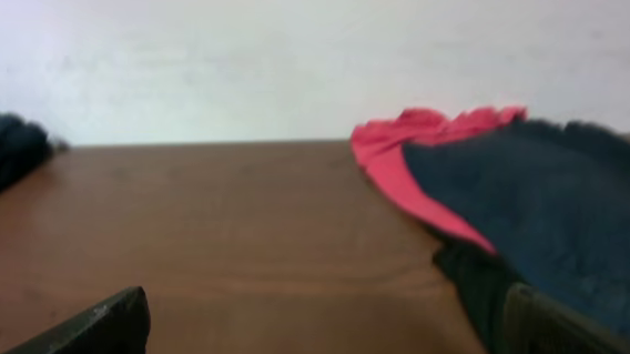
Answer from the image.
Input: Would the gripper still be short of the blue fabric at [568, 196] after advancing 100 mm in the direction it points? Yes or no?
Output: yes
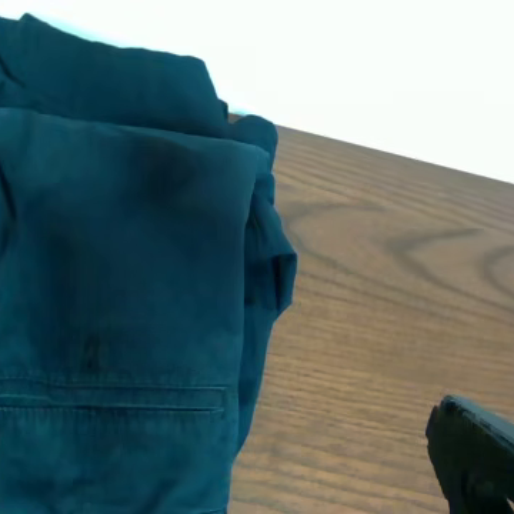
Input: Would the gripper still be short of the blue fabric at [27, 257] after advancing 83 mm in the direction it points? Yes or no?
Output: yes
